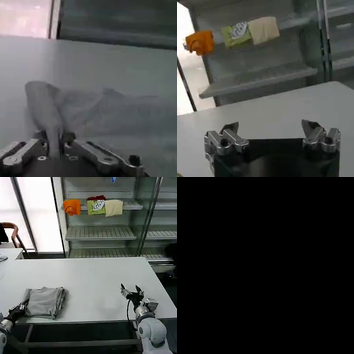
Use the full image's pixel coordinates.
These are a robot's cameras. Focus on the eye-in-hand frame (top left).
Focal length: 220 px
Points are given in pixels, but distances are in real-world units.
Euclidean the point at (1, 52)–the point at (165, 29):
127 centimeters
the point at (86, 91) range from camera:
34 centimeters
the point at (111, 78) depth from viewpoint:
42 centimeters
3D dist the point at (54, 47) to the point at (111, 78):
20 centimeters
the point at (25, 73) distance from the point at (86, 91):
11 centimeters
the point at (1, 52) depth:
45 centimeters
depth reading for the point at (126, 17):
157 centimeters
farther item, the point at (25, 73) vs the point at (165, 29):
the point at (165, 29)
